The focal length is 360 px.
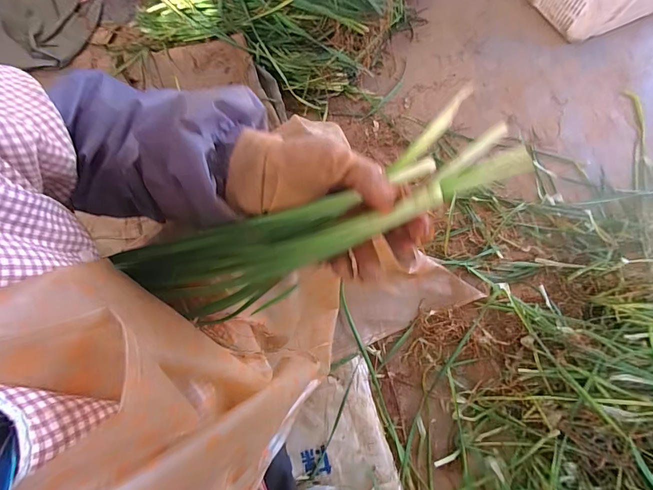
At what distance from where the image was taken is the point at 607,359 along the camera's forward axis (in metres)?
0.64

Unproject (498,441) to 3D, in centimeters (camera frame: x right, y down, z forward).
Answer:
(32.4, 36.9, 68.1)

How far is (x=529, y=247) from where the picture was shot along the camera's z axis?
31.81 inches

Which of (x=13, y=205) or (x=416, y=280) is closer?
(x=13, y=205)

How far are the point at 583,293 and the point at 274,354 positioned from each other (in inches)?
26.06

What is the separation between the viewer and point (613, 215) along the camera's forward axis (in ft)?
2.70

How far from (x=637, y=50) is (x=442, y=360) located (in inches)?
42.05

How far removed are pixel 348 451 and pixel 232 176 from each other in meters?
0.58

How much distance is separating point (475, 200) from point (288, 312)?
57.7 centimetres

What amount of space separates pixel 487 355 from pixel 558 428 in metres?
0.16

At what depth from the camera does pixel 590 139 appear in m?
0.92

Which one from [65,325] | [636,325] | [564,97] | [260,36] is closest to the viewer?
[65,325]

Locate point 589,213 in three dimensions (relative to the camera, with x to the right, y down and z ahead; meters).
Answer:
(0.600, -0.072, 0.826)

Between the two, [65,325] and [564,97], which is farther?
[564,97]

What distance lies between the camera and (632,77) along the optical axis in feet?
3.26

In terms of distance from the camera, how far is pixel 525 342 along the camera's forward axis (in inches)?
28.00

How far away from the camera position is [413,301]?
758mm

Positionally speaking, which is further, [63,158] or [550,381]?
[550,381]

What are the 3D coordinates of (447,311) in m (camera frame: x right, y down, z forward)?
(0.251, 0.137, 0.751)

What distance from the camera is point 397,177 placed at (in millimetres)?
268

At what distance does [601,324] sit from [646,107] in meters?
0.68

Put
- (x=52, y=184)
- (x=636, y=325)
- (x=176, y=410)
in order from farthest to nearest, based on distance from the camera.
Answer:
(x=636, y=325) → (x=52, y=184) → (x=176, y=410)

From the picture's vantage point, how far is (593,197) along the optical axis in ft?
2.81
